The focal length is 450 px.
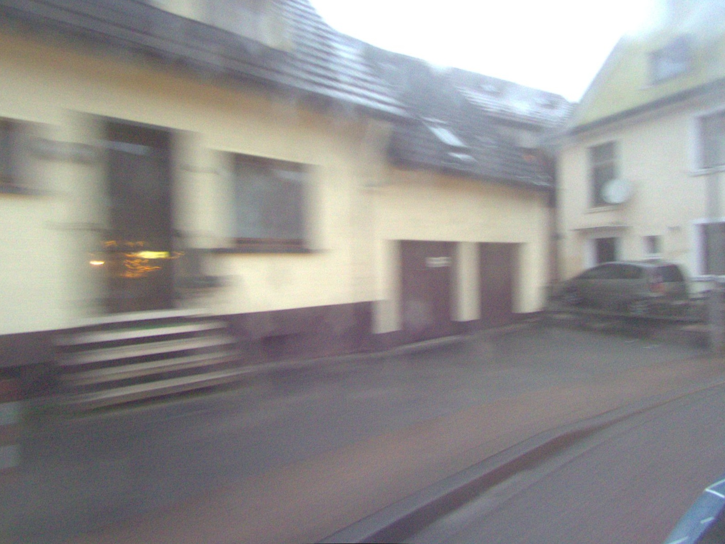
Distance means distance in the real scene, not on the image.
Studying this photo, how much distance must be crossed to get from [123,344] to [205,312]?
3.39 feet

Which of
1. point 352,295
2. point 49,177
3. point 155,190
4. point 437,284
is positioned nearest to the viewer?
point 49,177

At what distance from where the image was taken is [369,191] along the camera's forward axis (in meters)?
7.88

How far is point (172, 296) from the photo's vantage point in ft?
19.6

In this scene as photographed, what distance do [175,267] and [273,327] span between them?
1.58m

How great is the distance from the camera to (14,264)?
4715mm

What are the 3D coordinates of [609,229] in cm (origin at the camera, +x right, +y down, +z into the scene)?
(920, -152, 1679)

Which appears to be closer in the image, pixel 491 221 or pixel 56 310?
pixel 56 310

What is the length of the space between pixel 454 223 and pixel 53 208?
7.02 m

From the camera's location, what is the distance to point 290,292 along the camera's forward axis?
6.88 metres

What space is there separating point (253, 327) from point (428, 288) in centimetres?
405

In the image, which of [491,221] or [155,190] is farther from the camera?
[491,221]

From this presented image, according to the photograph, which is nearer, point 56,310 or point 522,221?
point 56,310

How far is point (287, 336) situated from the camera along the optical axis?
6919mm

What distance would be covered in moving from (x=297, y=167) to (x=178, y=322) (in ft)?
9.59

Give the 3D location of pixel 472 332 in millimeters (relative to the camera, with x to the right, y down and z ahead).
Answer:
(2396, 1262, 9795)

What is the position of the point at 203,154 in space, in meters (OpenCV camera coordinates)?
(-2.13, -1.51, 5.98)

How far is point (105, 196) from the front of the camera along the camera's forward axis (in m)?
5.46

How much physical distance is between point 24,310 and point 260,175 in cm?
350

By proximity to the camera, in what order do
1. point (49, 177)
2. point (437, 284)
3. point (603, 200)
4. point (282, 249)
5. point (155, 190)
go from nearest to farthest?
point (49, 177) < point (155, 190) < point (282, 249) < point (437, 284) < point (603, 200)

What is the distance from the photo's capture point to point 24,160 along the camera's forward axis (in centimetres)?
507

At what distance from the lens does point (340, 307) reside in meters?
7.44

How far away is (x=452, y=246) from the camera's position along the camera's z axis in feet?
32.0
